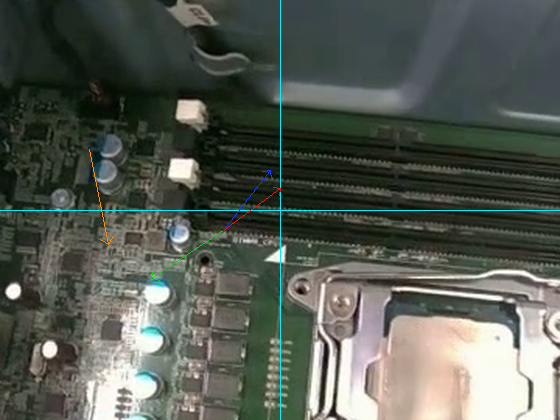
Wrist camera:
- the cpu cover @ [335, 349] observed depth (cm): 18.7
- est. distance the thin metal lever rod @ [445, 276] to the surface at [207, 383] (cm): 8.2
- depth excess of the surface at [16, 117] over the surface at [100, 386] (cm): 2.9
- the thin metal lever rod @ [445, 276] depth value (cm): 19.5
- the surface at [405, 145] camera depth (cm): 20.9
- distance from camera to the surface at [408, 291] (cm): 19.3
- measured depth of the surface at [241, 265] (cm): 20.0
